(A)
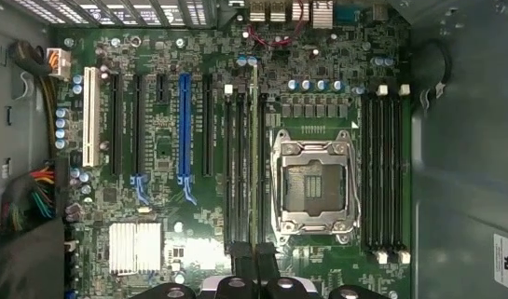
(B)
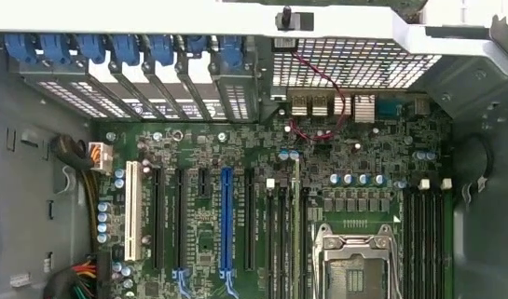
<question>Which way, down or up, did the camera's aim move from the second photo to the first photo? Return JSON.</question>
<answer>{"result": "down"}</answer>
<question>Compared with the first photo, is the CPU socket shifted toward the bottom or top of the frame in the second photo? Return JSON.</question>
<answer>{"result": "bottom"}</answer>
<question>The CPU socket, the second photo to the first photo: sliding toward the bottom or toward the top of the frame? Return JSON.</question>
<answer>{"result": "toward the top"}</answer>
